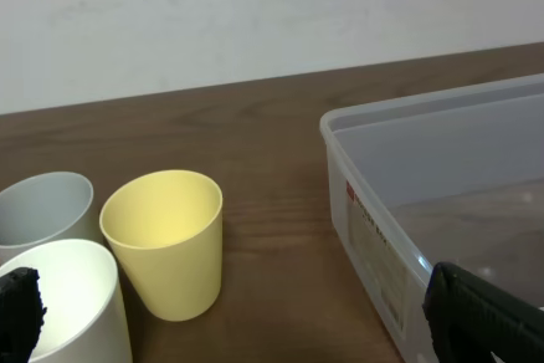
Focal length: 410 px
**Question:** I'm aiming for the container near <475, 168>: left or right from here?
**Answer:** For the container near <475, 168>, it's right.

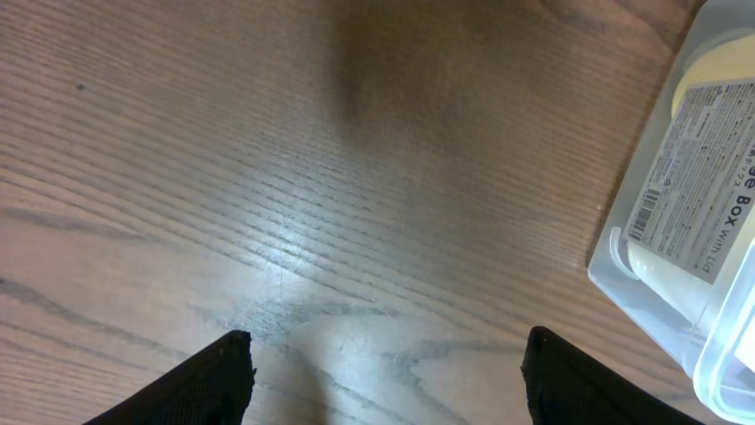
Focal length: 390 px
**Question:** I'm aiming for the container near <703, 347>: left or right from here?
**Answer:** For the container near <703, 347>, it's right.

